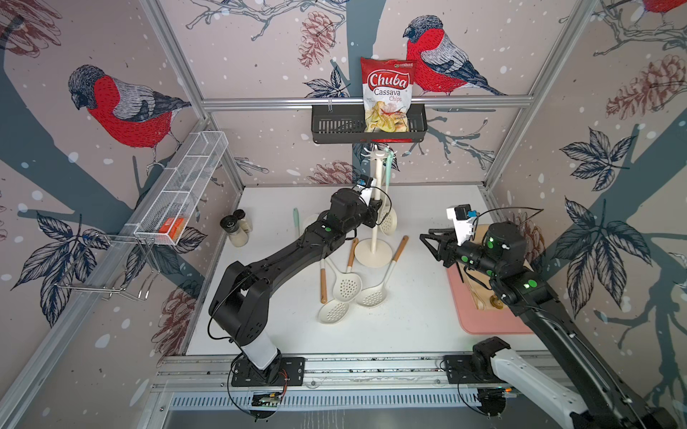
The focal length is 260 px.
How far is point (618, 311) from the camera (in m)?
0.674
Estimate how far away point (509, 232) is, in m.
0.524
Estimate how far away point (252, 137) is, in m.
1.097
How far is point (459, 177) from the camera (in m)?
1.259
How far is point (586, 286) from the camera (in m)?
0.768
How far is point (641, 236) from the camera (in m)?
0.619
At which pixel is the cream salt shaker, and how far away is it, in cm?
(245, 226), 102.7 cm
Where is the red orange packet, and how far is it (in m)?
(174, 227), 0.665 m
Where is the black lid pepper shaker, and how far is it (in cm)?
(229, 223), 95.7 cm
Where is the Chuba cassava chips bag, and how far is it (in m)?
(388, 84), 0.830 m
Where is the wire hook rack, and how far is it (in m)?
(112, 265), 0.573 m
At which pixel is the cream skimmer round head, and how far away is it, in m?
(335, 310), 0.848 m
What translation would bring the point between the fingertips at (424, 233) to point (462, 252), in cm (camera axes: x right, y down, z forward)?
6.0, 3.2, -9.5
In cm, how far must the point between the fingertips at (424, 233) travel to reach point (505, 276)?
21.5
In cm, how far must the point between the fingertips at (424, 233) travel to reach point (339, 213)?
24.3
